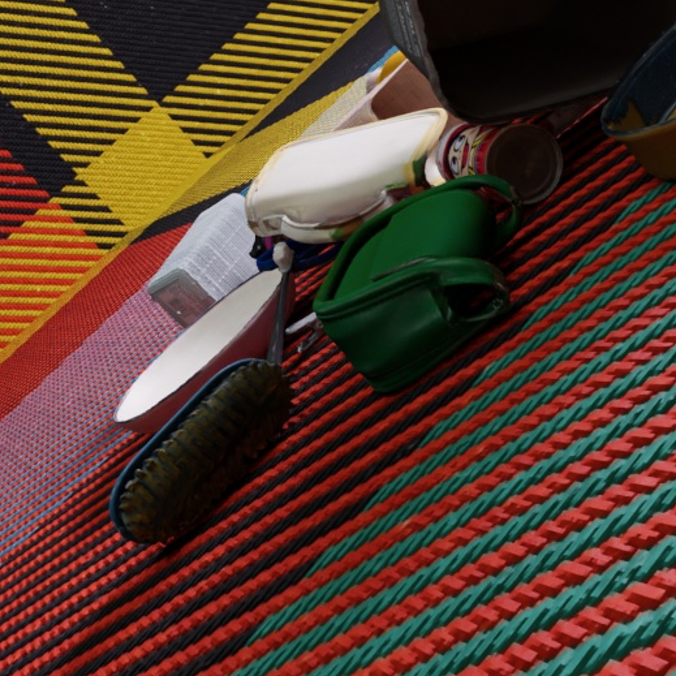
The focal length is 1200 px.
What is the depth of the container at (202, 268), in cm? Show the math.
Edges: (145, 290), (245, 213)
Real size across the line of sight ≈ 12.5 cm
Apparent size = sqrt((245 - 145)^2 + (290 - 213)^2) = 126 px
Depth = focal length * real size / apparent size = 1200 * 12.5 / 126 = 119.0 cm
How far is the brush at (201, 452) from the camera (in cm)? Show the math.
Edges: (282, 371), (121, 533)
Real size across the line of sight ≈ 14.7 cm
Apparent size = sqrt((282 - 121)^2 + (533 - 371)^2) = 228 px
Depth = focal length * real size / apparent size = 1200 * 14.7 / 228 = 77.4 cm
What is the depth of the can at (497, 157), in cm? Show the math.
Edges: (438, 144), (563, 172)
Real size across the line of sight ≈ 8.9 cm
Apparent size = sqrt((563 - 438)^2 + (172 - 144)^2) = 128 px
Depth = focal length * real size / apparent size = 1200 * 8.9 / 128 = 83.4 cm
